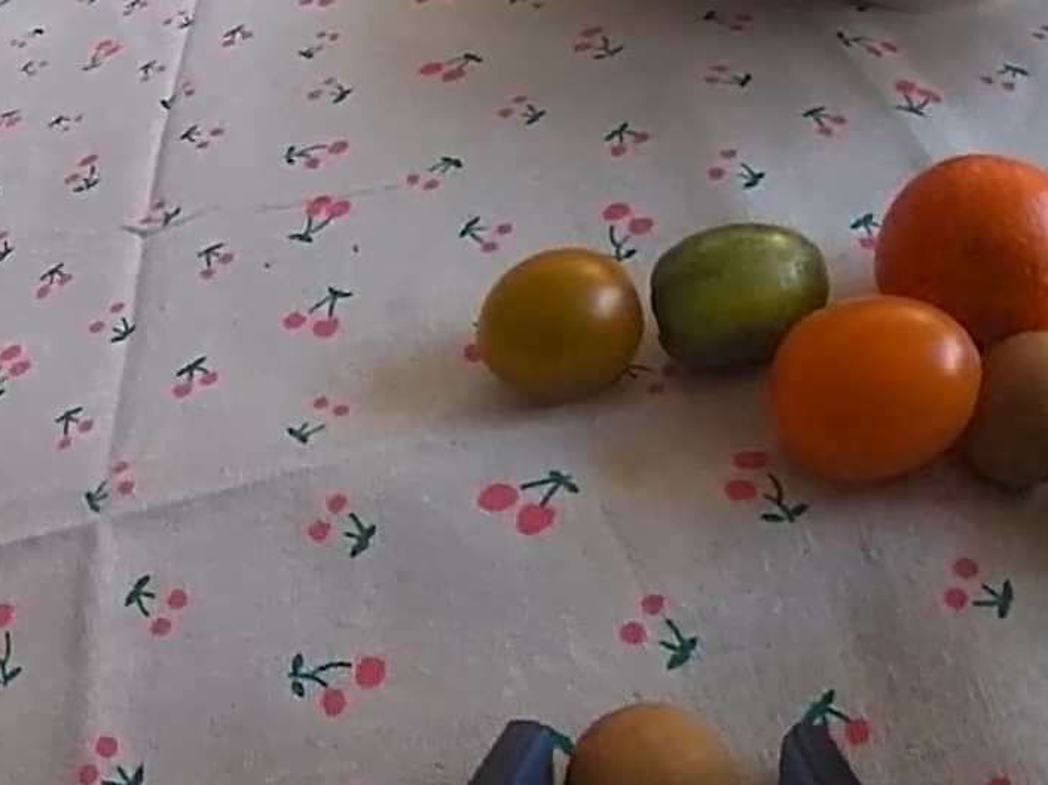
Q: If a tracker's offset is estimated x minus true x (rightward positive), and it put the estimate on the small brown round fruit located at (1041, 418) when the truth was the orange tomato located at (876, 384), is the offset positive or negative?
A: Positive.
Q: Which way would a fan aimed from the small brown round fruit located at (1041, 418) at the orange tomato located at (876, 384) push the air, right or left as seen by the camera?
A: Left.
